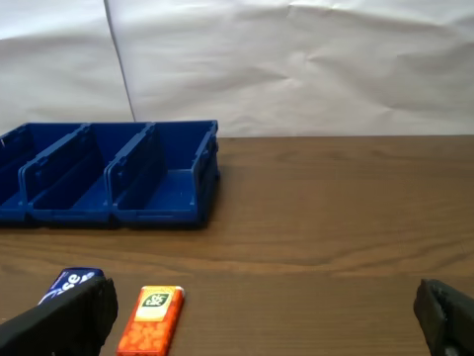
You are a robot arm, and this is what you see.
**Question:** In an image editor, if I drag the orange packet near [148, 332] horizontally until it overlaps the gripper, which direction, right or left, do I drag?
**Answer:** right

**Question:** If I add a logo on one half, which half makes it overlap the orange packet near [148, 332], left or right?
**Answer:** left

